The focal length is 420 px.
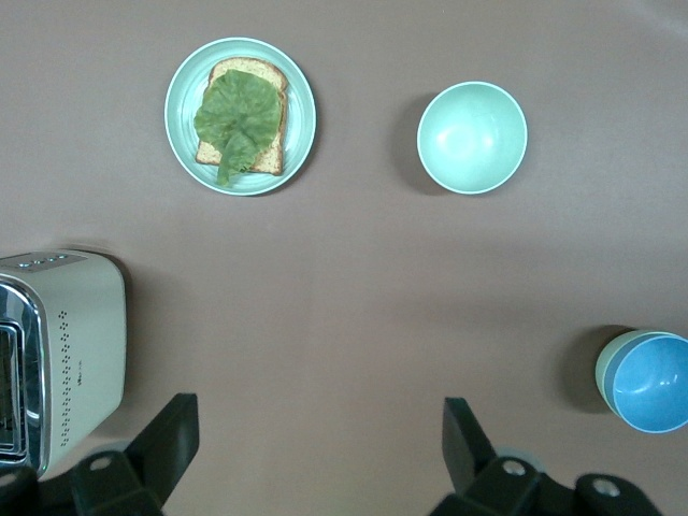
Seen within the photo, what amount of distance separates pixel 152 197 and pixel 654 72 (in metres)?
0.70

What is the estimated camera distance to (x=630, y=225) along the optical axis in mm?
576

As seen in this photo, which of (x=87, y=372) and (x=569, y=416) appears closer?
(x=87, y=372)

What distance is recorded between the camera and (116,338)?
22.82 inches

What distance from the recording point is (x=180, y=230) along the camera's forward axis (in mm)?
594

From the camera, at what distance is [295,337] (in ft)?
2.02

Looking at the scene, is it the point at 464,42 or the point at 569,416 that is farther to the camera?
the point at 569,416

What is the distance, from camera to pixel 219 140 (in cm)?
54.3

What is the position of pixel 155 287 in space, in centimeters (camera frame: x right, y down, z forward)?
(-28.2, 3.7, 60.9)

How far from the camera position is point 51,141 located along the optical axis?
1.888 feet

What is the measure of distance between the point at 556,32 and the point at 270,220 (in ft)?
1.49

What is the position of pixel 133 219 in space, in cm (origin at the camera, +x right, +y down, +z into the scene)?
(-30.5, -6.1, 59.3)

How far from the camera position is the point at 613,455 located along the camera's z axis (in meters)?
0.63

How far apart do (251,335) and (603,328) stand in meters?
0.52

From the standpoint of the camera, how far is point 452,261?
0.59 metres

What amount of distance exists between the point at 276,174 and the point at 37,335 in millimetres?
328

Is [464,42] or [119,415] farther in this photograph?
[119,415]

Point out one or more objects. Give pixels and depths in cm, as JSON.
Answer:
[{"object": "green bowl", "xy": [605, 364], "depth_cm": 56.2}]
